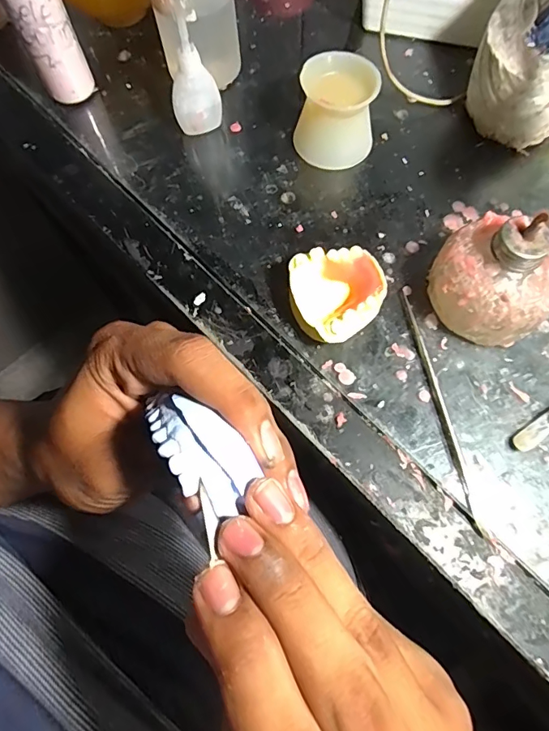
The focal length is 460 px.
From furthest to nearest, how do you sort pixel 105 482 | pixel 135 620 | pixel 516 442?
1. pixel 516 442
2. pixel 135 620
3. pixel 105 482

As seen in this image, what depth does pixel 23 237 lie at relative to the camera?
78.2 cm

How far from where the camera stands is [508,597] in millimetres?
255

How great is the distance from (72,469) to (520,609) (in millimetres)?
241

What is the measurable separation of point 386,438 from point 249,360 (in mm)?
100

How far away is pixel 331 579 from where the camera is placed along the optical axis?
5.60 inches

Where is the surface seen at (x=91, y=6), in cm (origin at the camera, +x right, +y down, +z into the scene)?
(-15.1, -29.7, 37.3)

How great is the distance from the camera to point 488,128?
1.134 feet

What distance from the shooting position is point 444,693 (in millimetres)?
151

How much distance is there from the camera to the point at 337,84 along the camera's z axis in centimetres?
31.4

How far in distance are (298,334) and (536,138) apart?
0.795 ft

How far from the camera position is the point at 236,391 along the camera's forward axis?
161 mm

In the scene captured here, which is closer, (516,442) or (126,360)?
(126,360)

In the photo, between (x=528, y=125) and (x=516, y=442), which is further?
(x=528, y=125)

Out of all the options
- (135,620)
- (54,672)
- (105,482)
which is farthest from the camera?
(135,620)

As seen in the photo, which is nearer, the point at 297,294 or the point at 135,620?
the point at 135,620

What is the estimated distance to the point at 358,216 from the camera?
1.101ft

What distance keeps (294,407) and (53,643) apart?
17.0cm

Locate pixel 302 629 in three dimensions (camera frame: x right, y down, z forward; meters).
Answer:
(0.008, 0.069, 0.124)

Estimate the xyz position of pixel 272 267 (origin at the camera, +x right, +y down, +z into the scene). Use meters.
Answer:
(-0.001, -0.070, 0.324)

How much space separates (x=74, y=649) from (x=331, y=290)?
23.8 cm

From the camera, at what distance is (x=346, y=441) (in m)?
0.285
